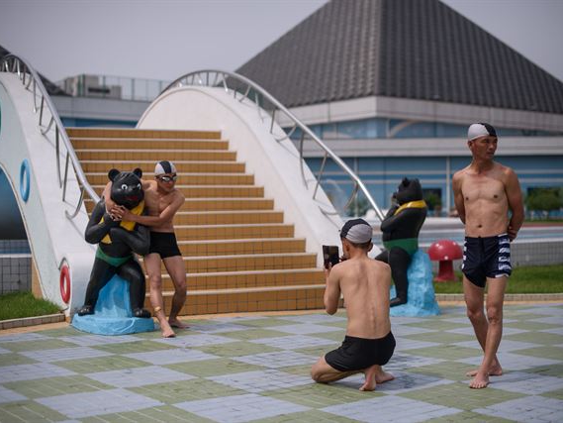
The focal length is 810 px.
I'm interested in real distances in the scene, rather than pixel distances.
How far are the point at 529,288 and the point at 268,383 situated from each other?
25.7 ft

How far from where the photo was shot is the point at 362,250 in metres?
6.35

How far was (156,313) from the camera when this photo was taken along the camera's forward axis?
29.9 feet

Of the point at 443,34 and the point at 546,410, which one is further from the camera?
the point at 443,34

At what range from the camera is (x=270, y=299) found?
36.6 feet

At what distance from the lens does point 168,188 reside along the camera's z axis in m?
9.40

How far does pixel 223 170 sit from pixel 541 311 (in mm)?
6306

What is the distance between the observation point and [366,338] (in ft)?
20.0

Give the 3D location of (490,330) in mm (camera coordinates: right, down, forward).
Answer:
(1668, 948, 6468)

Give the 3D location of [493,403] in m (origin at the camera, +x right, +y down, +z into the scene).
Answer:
(1.49, 1.35, 5.69)

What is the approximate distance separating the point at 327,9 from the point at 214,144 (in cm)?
6180

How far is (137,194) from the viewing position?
9130 millimetres

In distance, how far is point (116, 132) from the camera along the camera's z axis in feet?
50.6

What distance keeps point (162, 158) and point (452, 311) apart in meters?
6.14

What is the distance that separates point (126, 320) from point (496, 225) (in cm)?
446

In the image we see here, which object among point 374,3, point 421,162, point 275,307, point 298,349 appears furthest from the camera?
point 374,3

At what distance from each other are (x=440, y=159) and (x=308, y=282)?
4291 centimetres

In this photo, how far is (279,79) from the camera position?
243 ft

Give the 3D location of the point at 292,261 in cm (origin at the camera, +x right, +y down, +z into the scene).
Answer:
(16, 75, 1220)

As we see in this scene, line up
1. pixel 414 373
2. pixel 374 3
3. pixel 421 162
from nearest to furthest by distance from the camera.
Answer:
pixel 414 373, pixel 421 162, pixel 374 3

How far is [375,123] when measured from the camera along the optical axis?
6089 cm

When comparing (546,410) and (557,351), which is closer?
(546,410)

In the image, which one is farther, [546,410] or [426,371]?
[426,371]
